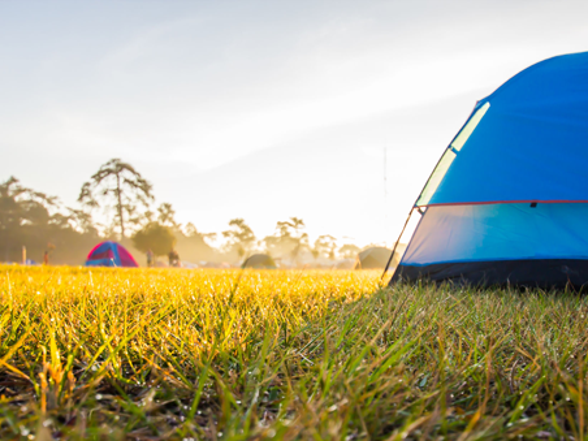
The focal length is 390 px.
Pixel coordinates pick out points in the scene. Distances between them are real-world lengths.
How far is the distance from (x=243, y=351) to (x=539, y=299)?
1560 millimetres

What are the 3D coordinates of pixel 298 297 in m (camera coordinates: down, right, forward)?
(0.37, 0.03, 1.90)

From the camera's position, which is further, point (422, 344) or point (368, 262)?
point (368, 262)

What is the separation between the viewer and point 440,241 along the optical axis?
2.87 meters

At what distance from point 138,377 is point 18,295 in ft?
3.81

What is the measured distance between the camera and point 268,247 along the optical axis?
193 feet

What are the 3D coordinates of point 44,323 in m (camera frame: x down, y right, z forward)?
(0.28, -0.68, 1.16)

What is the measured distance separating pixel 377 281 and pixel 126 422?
2765mm

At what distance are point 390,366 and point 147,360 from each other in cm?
54

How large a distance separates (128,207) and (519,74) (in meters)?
24.3

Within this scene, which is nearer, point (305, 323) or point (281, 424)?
point (281, 424)

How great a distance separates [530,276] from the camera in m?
2.39

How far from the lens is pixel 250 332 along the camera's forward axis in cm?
111

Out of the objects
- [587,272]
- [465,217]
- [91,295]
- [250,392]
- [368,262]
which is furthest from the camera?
[368,262]

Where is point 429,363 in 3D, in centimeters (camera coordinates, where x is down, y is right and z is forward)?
(33, 31, 87)

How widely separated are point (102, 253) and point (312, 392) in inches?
593

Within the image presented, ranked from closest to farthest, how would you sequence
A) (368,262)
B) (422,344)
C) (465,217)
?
(422,344), (465,217), (368,262)

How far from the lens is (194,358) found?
2.95 feet

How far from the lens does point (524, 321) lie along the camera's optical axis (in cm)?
130

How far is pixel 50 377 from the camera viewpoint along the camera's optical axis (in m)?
0.80

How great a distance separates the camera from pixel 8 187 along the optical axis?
123 ft

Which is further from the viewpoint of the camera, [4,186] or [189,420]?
[4,186]

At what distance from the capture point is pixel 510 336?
3.54ft
